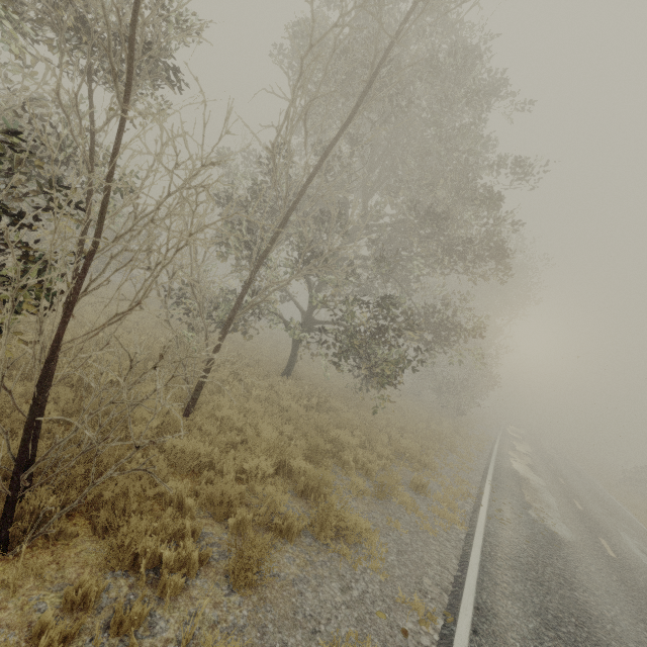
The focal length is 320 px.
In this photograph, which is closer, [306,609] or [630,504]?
[306,609]

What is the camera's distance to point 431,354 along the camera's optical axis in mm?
15492

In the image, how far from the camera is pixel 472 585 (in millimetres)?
5680

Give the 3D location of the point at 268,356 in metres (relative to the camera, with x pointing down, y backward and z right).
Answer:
(1.94, -19.12, -3.26)

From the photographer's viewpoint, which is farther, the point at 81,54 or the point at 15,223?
the point at 81,54

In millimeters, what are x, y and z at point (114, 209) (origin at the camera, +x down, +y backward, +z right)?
(-2763, -7859, -5072)

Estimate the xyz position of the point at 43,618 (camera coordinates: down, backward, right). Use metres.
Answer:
(2.47, -2.72, -2.35)

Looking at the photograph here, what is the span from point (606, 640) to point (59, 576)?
8403 millimetres

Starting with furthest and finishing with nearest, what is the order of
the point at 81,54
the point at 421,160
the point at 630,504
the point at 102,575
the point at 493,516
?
1. the point at 630,504
2. the point at 421,160
3. the point at 493,516
4. the point at 81,54
5. the point at 102,575

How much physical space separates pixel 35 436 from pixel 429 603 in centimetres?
601

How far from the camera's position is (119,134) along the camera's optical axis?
12.1 ft

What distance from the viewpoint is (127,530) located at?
361cm

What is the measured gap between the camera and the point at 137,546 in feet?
11.5

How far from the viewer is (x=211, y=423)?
7582mm

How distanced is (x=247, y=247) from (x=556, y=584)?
37.0 ft

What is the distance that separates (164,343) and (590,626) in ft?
44.2

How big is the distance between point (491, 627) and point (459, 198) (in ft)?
41.7

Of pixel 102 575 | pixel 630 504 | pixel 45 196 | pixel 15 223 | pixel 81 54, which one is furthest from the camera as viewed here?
pixel 630 504

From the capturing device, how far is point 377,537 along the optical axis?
19.9 ft

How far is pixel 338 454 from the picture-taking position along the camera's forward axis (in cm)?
927

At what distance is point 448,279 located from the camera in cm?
2723

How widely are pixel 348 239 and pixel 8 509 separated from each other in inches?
538
